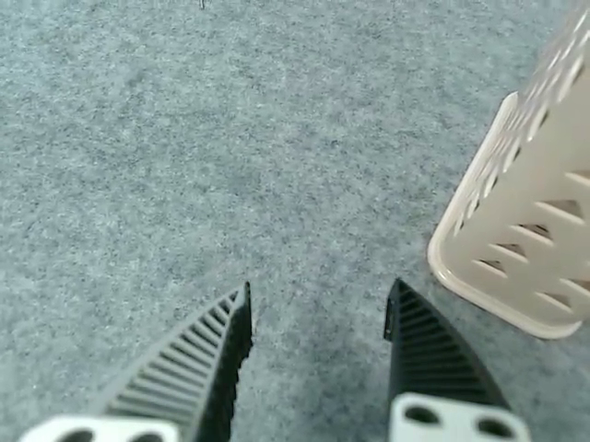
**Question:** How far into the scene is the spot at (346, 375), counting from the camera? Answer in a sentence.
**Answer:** In camera coordinates, the spot at (346, 375) has a depth of 14.0 cm.

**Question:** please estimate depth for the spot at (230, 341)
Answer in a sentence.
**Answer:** The distance from the camera to the spot at (230, 341) is 9.8 cm.

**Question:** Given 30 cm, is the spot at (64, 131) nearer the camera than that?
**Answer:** yes

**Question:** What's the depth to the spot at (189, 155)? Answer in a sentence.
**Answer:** The spot at (189, 155) appears at a camera distance of 16.8 cm.

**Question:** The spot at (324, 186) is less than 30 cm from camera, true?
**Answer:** yes

